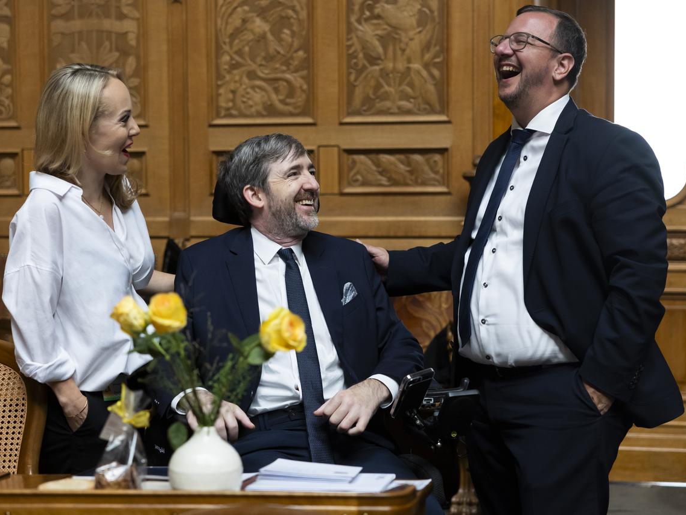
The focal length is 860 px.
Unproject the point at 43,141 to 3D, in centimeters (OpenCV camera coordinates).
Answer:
(-83, -32, 237)

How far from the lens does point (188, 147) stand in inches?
175

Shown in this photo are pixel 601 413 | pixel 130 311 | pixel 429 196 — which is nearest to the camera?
pixel 130 311

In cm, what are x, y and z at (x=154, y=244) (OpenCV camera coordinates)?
(-99, -7, 449)

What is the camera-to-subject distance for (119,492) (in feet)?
5.20

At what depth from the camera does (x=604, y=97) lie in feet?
14.9

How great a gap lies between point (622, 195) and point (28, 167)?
3336mm

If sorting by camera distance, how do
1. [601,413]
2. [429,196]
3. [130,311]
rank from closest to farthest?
[130,311] → [601,413] → [429,196]

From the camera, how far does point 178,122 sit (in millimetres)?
4439

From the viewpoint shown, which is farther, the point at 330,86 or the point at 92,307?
the point at 330,86

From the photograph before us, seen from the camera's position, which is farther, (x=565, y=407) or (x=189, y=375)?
(x=565, y=407)

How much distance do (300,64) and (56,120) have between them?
2143 mm

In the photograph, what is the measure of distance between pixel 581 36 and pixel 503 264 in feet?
2.35

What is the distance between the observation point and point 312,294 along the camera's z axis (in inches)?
100

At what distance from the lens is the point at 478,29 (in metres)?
4.18

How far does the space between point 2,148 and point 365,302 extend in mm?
2776

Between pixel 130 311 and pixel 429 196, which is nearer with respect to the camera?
pixel 130 311

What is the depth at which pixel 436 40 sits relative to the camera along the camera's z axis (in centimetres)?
423

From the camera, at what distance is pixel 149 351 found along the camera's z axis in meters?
1.63

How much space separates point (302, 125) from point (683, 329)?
2.19 m

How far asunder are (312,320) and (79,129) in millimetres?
844

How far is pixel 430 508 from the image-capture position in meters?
2.09

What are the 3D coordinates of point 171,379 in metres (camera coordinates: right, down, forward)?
(-0.46, 0.33, 2.29)
